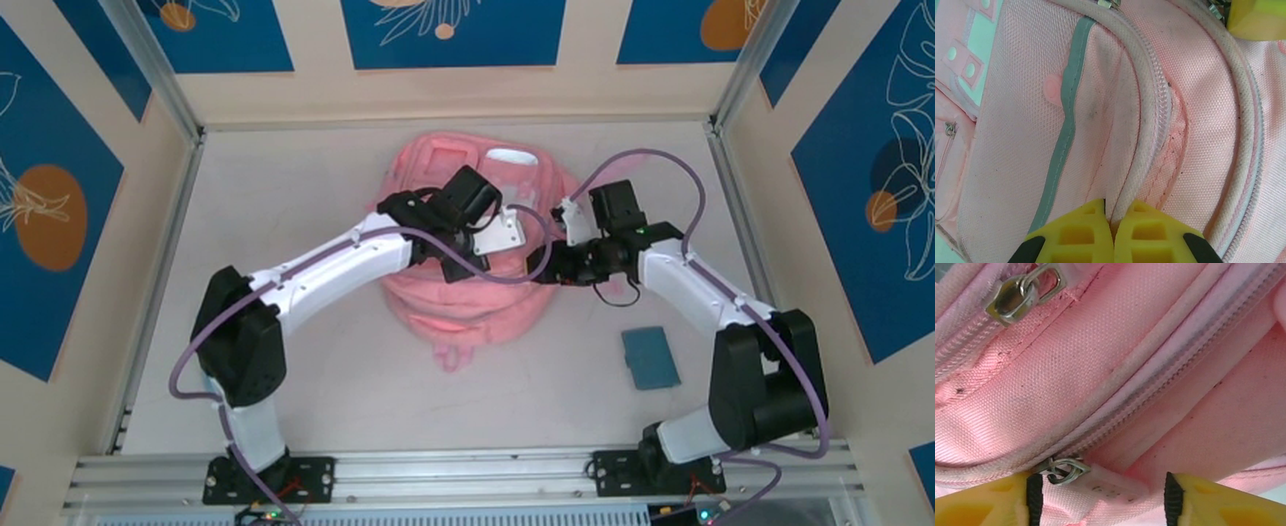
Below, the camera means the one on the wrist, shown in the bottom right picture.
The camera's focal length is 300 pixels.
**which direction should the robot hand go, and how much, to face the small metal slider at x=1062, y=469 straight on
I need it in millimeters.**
left by 12 mm, up by 7 mm

